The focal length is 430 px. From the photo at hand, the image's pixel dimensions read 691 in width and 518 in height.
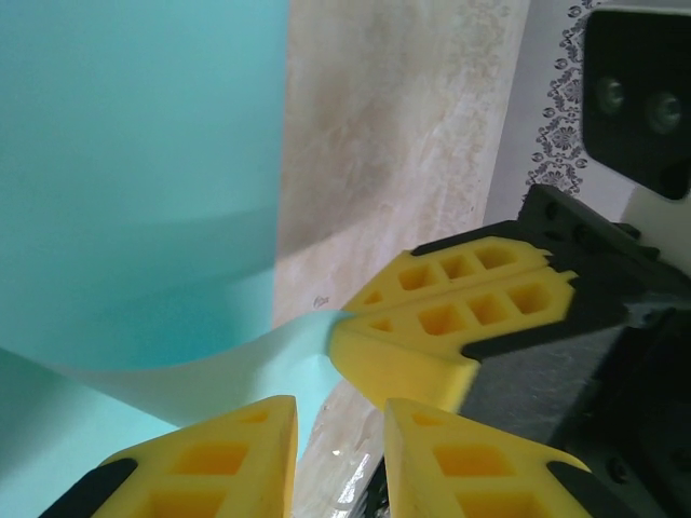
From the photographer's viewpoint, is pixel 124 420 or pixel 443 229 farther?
pixel 443 229

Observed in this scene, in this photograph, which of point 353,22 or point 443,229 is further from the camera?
point 443,229

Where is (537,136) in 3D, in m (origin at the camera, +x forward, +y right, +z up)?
(0.576, 0.271, 0.172)

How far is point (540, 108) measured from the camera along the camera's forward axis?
0.560m

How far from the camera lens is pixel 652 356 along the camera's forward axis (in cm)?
10.3

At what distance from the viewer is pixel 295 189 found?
0.469 feet

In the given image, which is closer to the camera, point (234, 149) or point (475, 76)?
point (234, 149)

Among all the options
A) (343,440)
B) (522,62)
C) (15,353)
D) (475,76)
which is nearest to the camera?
(15,353)

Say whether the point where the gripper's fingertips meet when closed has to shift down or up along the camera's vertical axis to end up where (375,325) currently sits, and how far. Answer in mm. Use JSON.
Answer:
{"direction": "up", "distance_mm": 18}

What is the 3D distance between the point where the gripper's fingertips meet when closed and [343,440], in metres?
0.187

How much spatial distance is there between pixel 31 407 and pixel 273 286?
3.06 inches

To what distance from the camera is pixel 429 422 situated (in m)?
0.079

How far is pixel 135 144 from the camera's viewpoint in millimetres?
86

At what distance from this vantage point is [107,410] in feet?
0.316

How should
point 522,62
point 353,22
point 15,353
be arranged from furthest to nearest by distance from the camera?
point 522,62, point 353,22, point 15,353

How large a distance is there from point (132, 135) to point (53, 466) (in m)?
0.071

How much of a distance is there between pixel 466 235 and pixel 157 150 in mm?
91

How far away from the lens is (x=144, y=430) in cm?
10.8

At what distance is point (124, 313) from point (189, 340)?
0.080 feet

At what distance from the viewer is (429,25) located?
0.698 ft

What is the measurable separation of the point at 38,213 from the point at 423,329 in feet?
0.273

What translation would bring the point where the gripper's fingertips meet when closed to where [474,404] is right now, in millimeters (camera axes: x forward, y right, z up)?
(4, 31, 1)

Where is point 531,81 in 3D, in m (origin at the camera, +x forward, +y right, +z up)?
(0.546, 0.250, 0.235)

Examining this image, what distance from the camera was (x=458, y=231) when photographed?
430 millimetres

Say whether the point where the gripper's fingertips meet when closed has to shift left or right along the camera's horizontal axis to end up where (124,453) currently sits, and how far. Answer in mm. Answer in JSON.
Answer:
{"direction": "left", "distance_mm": 34}

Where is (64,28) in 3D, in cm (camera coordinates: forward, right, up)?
(6.9, -4.5, 3.8)
